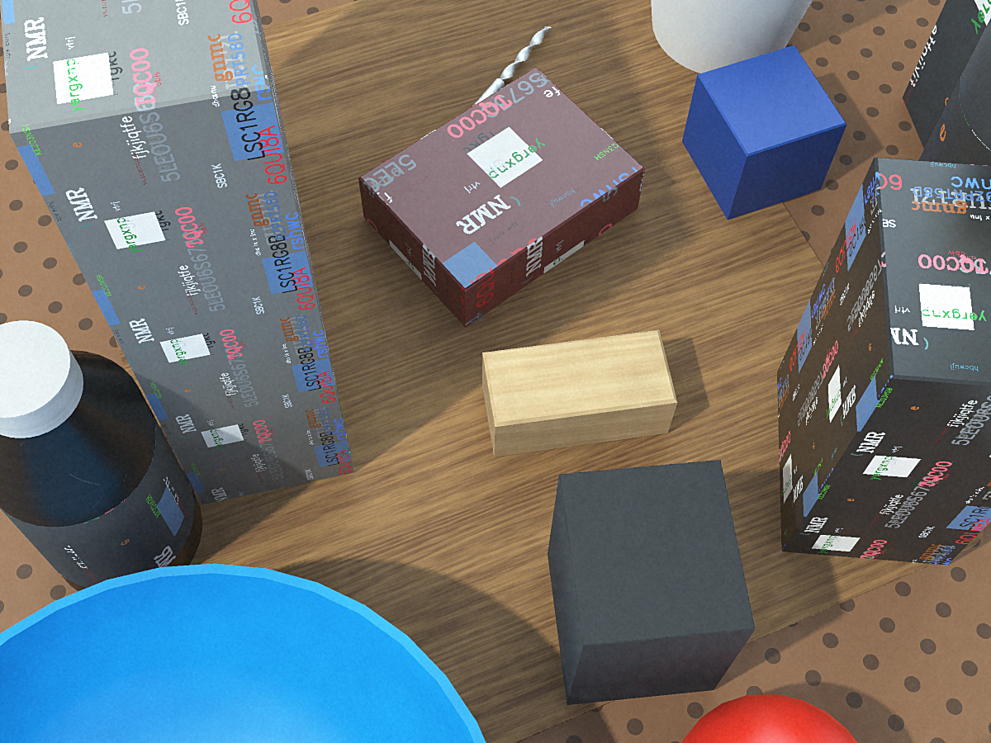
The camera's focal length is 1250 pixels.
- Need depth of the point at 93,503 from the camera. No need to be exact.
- Approximately 37 cm.
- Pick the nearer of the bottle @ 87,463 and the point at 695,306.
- The bottle @ 87,463.
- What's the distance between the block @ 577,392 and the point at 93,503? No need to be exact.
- Approximately 17 cm.
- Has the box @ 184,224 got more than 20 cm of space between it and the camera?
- Yes.
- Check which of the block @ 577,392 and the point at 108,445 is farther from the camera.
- The block @ 577,392.
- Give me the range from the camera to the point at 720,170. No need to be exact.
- Approximately 51 cm.
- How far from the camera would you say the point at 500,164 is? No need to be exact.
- Approximately 50 cm.
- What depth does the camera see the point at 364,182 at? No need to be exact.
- Approximately 49 cm.
